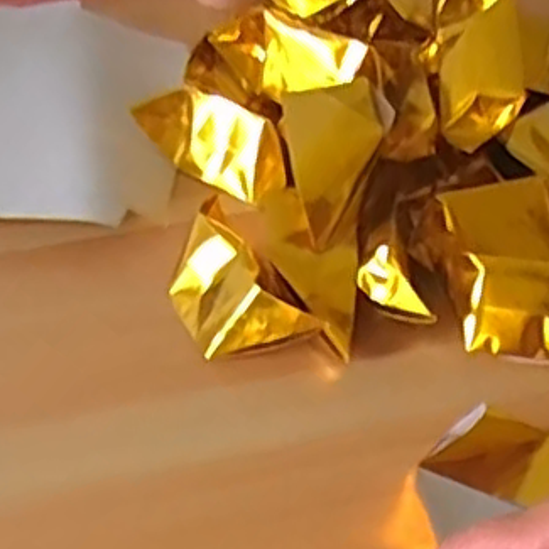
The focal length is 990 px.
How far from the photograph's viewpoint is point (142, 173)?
2.260ft

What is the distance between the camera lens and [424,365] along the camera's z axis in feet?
1.804

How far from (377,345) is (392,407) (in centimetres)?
4.5

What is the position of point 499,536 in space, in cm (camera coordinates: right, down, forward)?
(6.1, 7.2, 26.3)

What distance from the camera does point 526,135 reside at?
637 millimetres

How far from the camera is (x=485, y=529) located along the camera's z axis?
10.53 inches

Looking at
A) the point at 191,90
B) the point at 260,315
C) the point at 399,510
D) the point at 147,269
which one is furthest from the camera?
the point at 191,90

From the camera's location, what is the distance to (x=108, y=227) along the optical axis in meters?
0.625

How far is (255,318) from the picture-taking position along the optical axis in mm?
537

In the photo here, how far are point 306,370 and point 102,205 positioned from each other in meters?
0.183

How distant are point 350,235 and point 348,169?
0.123 feet

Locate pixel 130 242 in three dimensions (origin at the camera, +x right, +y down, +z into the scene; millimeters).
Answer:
(-89, -19, 627)

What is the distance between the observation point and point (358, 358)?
555mm

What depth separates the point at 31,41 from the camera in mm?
791

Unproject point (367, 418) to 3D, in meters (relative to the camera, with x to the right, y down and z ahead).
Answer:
(0.050, 0.077, 0.526)

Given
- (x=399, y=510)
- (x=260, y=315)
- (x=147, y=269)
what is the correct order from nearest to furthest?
(x=399, y=510)
(x=260, y=315)
(x=147, y=269)

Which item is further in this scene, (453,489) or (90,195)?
(90,195)

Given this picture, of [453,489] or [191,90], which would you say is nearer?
[453,489]

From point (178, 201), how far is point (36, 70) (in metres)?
0.171

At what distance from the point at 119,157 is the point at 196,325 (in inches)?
6.71

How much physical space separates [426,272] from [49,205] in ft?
0.792

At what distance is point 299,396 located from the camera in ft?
1.787

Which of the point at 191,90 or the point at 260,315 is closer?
the point at 260,315
